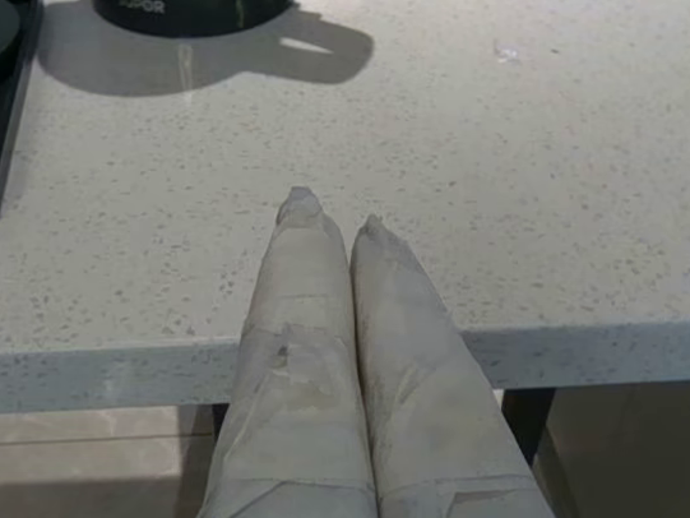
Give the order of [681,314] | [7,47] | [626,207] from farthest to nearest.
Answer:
[7,47]
[626,207]
[681,314]

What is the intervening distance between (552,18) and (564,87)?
8.5cm

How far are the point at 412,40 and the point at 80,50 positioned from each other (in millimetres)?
203

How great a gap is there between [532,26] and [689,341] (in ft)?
0.850

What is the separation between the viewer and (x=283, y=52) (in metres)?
0.500

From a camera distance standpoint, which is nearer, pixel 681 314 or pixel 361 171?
pixel 681 314

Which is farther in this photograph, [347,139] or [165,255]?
[347,139]

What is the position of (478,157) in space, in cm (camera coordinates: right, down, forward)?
(6.6, -5.0, 42.2)

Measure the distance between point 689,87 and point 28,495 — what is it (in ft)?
3.779

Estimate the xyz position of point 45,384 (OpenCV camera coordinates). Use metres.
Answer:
(-0.119, 0.050, 0.315)

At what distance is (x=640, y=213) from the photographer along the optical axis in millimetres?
392

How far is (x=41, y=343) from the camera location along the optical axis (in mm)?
311

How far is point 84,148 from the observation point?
1.370 feet

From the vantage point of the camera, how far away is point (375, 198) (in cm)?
39.3

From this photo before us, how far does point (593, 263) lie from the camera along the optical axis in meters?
0.364

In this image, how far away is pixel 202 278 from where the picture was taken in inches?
13.61

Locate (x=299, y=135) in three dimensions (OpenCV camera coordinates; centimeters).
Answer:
(-2.5, -6.3, 43.2)

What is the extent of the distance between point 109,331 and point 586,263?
20.3cm

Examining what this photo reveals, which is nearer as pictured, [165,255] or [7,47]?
[165,255]

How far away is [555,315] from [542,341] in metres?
0.012

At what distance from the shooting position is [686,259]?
36.9cm

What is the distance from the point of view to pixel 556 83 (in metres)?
0.480

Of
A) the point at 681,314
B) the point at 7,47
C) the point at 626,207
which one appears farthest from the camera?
the point at 7,47
